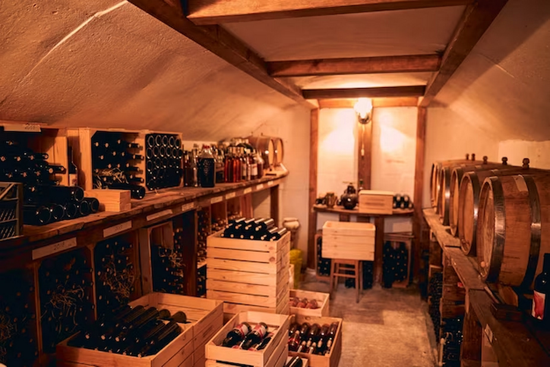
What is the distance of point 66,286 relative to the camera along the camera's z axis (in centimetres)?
266

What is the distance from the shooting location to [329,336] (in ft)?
11.7

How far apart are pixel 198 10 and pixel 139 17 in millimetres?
393

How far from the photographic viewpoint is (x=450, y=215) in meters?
3.44

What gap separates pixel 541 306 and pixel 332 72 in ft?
7.89

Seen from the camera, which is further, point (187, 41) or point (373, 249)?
point (373, 249)

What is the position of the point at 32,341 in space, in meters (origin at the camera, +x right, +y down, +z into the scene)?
(-1.39, 0.91, 2.32)

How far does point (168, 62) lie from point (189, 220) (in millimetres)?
1521

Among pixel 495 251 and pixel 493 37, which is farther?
pixel 493 37

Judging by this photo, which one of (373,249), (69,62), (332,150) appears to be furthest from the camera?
(332,150)

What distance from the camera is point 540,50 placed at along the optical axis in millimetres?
2256

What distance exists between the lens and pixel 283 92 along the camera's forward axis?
4.30m

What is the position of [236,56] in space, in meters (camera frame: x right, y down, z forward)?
(-0.27, -0.88, 2.81)

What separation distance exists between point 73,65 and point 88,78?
0.20 metres

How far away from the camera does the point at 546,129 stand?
130 inches

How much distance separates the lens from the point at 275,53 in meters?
3.27

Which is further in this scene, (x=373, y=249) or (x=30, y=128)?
(x=373, y=249)

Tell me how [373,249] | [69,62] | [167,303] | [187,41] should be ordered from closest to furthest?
1. [69,62]
2. [187,41]
3. [167,303]
4. [373,249]

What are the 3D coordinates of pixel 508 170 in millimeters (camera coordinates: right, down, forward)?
(1570, -88, 2701)

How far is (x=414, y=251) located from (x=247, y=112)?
3.18m

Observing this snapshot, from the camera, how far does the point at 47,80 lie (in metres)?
2.26

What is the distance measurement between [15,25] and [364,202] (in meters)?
4.76

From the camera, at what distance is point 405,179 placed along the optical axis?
6.09 metres
